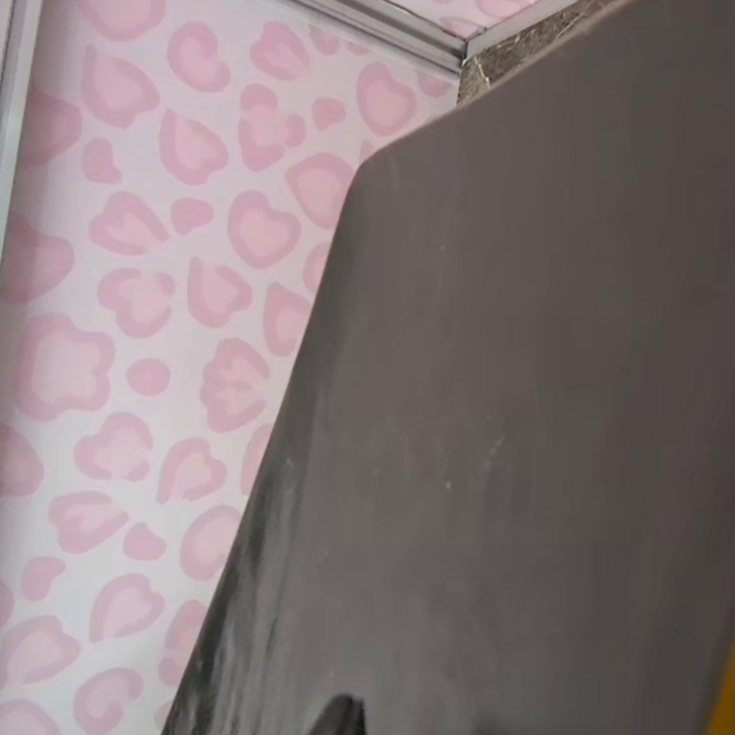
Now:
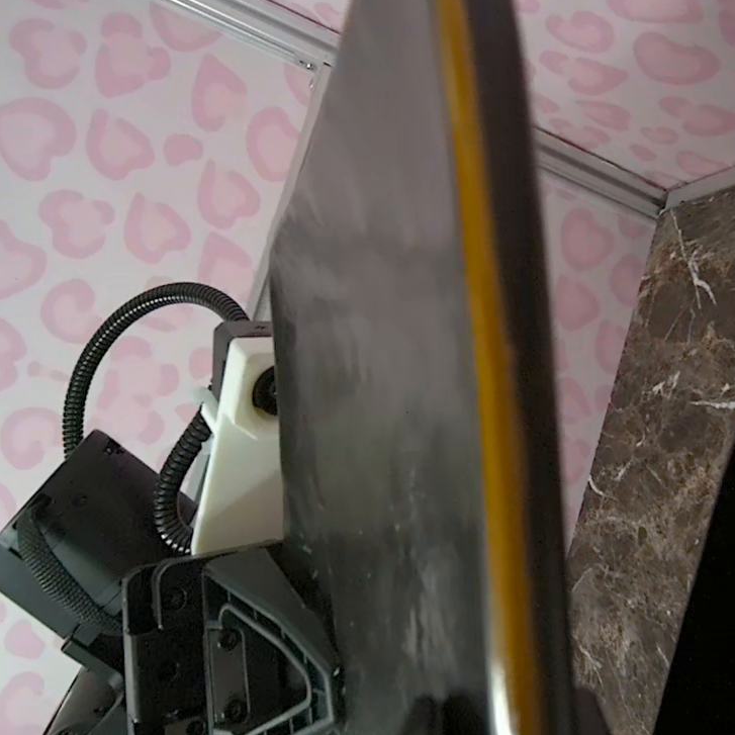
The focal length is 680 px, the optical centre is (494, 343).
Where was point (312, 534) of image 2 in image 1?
moved
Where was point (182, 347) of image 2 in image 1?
out of view
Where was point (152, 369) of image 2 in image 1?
out of view
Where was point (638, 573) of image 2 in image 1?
hidden
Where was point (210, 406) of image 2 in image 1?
moved
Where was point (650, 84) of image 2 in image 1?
out of view
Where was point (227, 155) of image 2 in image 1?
out of view
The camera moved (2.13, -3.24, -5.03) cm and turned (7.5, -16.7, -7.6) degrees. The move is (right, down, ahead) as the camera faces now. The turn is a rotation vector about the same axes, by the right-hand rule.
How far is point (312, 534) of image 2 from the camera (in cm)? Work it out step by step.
Same point in image 1: it moved, so can't triangulate
Depth ≈ 19.8 cm
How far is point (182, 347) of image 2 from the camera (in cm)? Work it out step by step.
Same point in image 1: out of view, so can't triangulate
Depth ≈ 69.4 cm
